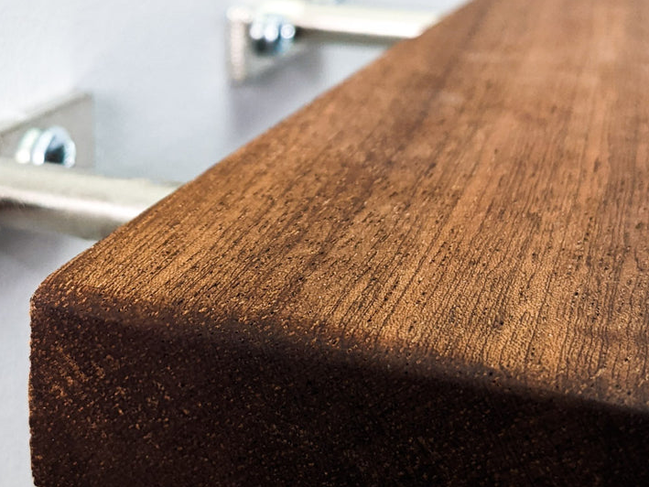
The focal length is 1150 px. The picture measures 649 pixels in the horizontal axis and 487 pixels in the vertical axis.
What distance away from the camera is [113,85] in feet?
1.07

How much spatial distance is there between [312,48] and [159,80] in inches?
5.2

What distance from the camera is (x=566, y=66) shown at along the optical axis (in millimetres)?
253

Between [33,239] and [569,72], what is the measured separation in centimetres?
14

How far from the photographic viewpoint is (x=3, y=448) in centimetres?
30

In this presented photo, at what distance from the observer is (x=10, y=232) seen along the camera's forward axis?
0.29 metres

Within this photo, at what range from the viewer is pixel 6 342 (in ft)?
0.97

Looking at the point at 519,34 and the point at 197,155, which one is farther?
the point at 197,155

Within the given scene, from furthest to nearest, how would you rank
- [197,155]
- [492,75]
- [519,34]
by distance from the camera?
[197,155], [519,34], [492,75]

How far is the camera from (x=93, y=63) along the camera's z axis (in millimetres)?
313

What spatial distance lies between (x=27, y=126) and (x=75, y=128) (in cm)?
2

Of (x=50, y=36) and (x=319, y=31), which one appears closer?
(x=50, y=36)

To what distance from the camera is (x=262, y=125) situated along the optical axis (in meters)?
0.44

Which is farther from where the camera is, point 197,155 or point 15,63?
point 197,155

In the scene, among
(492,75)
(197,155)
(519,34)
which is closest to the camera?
(492,75)

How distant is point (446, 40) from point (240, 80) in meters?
0.15

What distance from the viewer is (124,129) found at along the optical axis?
0.34 meters

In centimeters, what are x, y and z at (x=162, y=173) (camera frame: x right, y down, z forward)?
(-5, -2, 37)

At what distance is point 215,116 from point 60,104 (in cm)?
12

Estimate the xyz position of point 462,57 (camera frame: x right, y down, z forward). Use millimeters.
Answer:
(30, -40, 254)

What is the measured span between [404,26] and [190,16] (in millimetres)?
76

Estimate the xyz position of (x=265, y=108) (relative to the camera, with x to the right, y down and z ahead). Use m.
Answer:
(-0.02, -0.05, 0.45)

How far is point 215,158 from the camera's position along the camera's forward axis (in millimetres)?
411
